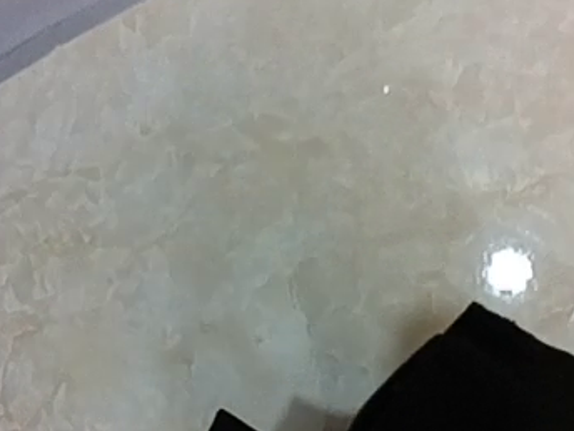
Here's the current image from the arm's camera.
Prompt: What is the Euclidean distance between the spot at (361, 418) and the spot at (409, 383)? I need it in inches. Format: JSON
Response: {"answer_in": 1.0}

Prompt: Find how much deeper the spot at (271, 174) is than the spot at (536, 201) in this image. I need it in inches. Format: JSON
Response: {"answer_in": 1.6}

Prompt: What distance is the spot at (231, 74) from the camera at? I need it in inches. Format: JSON
Response: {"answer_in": 11.0}

Prompt: what is distance of the spot at (272, 96) to the camera
I need it in inches. Format: JSON
Response: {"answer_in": 10.6}

Prompt: what depth is the spot at (361, 418) at
I need it in inches. Format: JSON
Response: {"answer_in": 9.0}

Prompt: From where this photo was taken, how far away is the spot at (409, 383)? I need it in inches. Format: JSON
Response: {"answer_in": 8.8}

Prompt: Depth of the spot at (526, 223) from the viewer? I need it in inches. Format: JSON
Response: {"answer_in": 8.8}

Prompt: How far are the spot at (526, 223) and the spot at (271, 174) from each other? I need it in inches. Format: JSON
Response: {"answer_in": 4.6}

